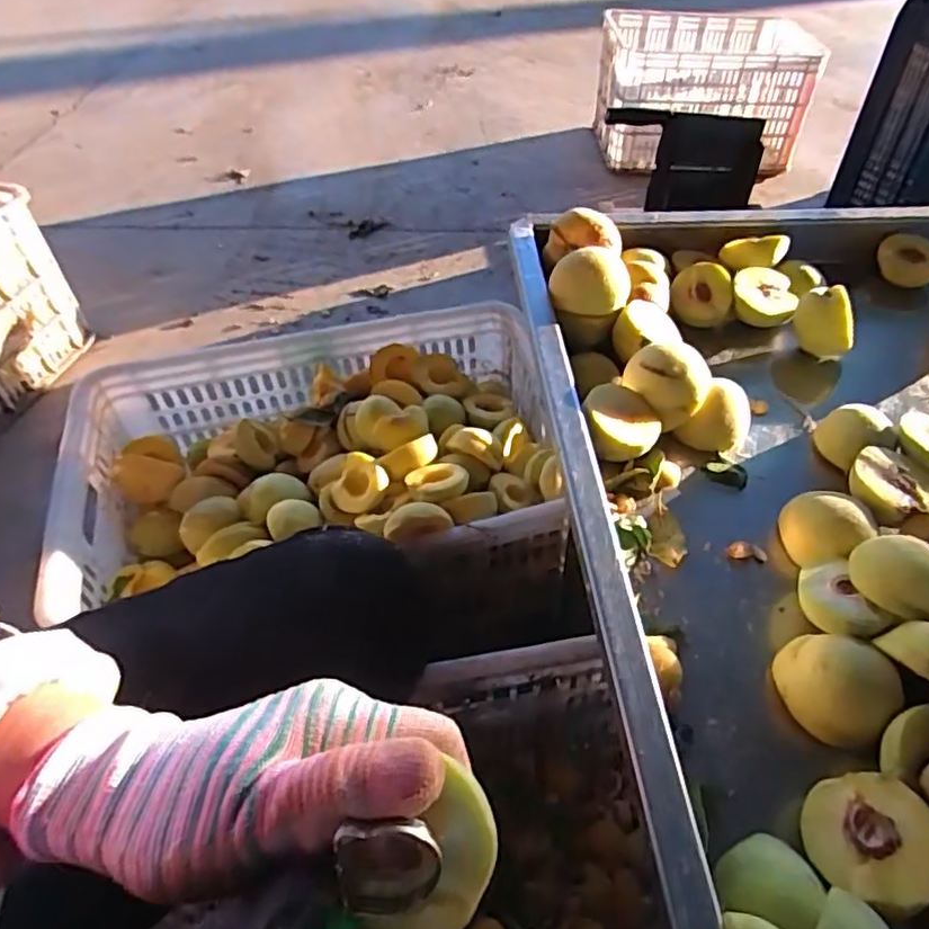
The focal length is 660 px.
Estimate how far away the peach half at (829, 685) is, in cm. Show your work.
Edges: (774, 689), (903, 689)
Real span ~ 7.5 cm
Span in pixels = 903 - 774 = 129 px
Depth = focal length * real span / span in pixels = 660 * 7.5 / 129 = 38.4 cm
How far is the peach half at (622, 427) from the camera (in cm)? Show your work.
Edges: (611, 382), (634, 461)
Real span ~ 6.2 cm
Span in pixels = sqrt((634 - 611)**2 + (461 - 382)**2) = 82 px
Depth = focal length * real span / span in pixels = 660 * 6.2 / 82 = 49.9 cm
